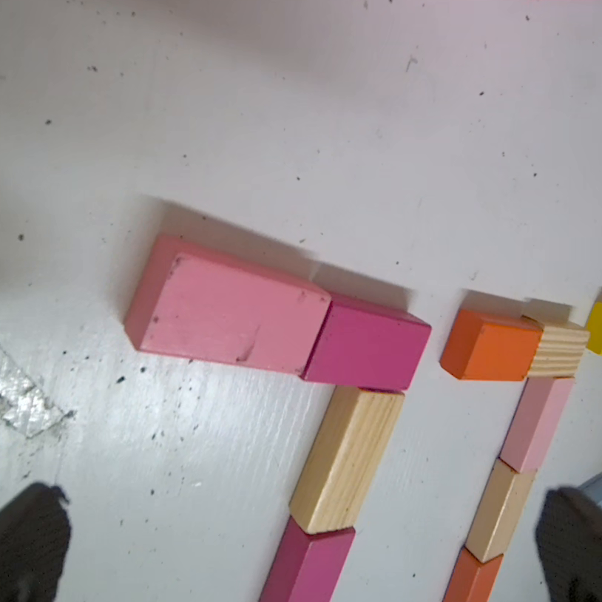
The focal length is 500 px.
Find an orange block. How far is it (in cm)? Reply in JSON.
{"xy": [493, 344], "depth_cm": 24.0}
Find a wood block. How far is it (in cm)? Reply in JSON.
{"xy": [360, 418], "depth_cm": 19.7}
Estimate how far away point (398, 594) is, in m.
0.29
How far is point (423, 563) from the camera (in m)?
0.29
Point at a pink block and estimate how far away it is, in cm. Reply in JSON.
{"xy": [222, 310], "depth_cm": 14.5}
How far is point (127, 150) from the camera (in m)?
0.13
